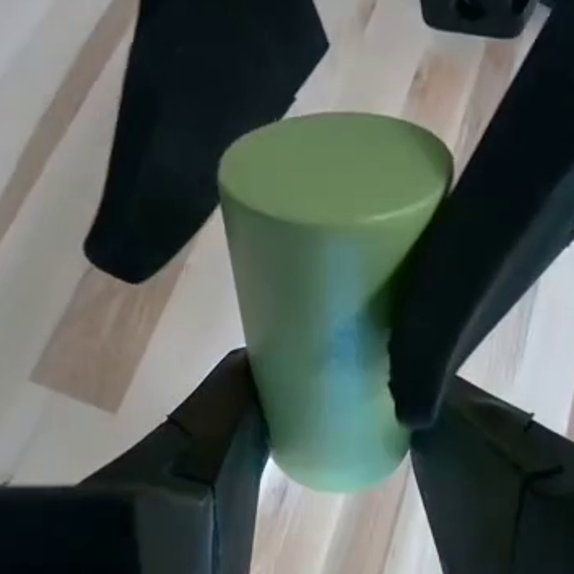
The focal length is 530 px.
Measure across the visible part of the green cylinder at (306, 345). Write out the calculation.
Actual size ≈ 6.0 cm
Endpoints: (286, 475), (345, 112)
Size in pixels = √((345 - 286)² + (475 - 112)²) = 368 px
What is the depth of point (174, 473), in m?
0.061
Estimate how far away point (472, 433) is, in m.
0.072
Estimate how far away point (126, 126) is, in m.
0.080
